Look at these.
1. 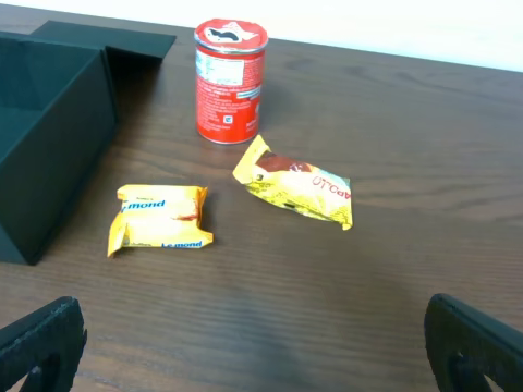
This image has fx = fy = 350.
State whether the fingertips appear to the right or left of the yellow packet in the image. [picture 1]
right

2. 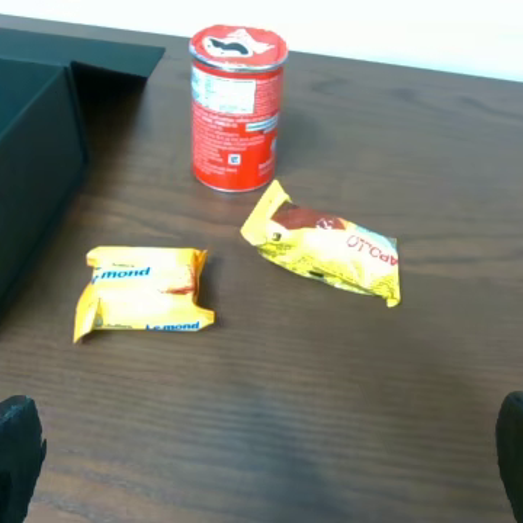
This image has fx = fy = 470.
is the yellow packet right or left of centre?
left

